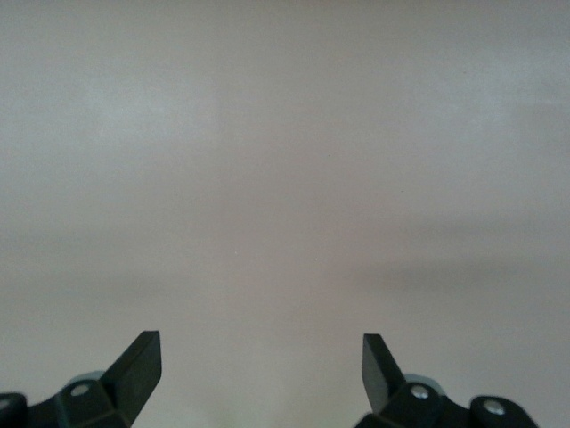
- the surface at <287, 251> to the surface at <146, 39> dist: 39.3 centimetres
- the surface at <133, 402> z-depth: 12.3 centimetres
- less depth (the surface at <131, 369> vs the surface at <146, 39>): the surface at <131, 369>
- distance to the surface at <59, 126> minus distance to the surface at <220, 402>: -8.3 centimetres
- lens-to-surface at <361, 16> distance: 50.2 centimetres
